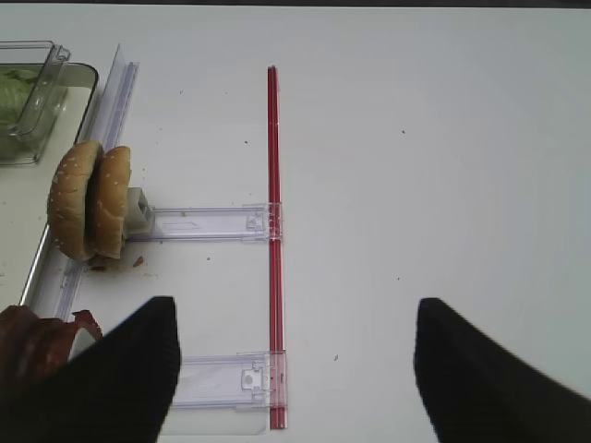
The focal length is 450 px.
Report fingertip-to-red strip range. Answer in cm.
approx. 25.3cm
